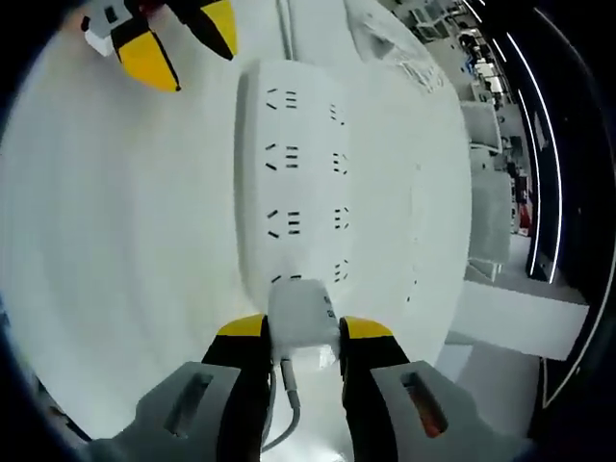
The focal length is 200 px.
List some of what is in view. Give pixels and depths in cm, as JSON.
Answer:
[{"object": "white charger", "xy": [300, 313], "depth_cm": 10.1}]

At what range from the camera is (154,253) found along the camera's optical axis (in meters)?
0.11

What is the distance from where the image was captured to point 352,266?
0.22m

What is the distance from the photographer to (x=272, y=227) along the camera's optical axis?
13.9 centimetres

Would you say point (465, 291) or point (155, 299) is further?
point (465, 291)

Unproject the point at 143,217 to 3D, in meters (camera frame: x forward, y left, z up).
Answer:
(0.105, 0.109, 0.009)

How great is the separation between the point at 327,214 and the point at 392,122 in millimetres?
205

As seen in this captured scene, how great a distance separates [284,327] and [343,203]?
11.0 cm

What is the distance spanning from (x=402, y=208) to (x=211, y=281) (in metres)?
0.27

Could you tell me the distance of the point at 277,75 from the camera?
124mm

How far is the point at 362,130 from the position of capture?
212 millimetres

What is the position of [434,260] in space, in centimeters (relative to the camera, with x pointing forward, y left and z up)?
(39.0, -28.6, -6.7)

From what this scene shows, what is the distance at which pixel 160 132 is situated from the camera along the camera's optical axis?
10.2 centimetres

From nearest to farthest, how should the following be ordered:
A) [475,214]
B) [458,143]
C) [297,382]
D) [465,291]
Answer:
[297,382] → [458,143] → [475,214] → [465,291]

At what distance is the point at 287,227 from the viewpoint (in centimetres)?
14.3

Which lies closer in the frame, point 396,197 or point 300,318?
point 300,318

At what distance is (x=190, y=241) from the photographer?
12.6cm

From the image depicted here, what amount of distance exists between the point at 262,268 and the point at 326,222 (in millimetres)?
59
